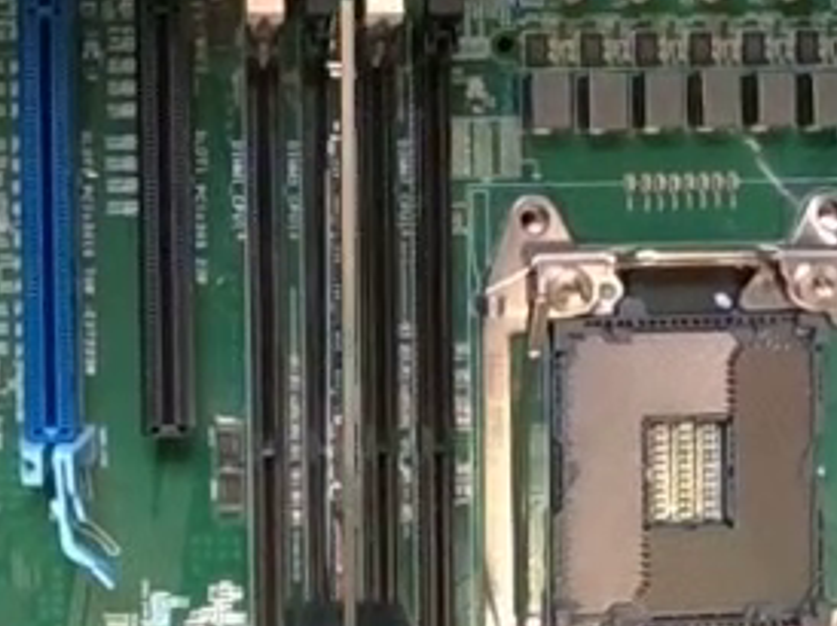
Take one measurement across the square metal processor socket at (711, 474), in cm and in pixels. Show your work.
True size ~ 4.7 cm
Edges: (561, 476), (811, 473)
Size in pixels = sqrt((811 - 561)**2 + (476 - 473)**2) = 250 px
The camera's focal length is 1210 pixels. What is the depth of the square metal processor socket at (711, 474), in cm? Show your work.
Distance from the camera = focal length * true size / size in pixels = 1210 * 4.7 / 250 = 22.7 cm
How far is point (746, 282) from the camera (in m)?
0.223
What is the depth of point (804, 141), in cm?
22.4
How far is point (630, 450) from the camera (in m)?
0.222
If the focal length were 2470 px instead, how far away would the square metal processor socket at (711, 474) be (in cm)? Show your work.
Distance from the camera = focal length * true size / size in pixels = 2470 * 4.7 / 250 = 46.4 cm
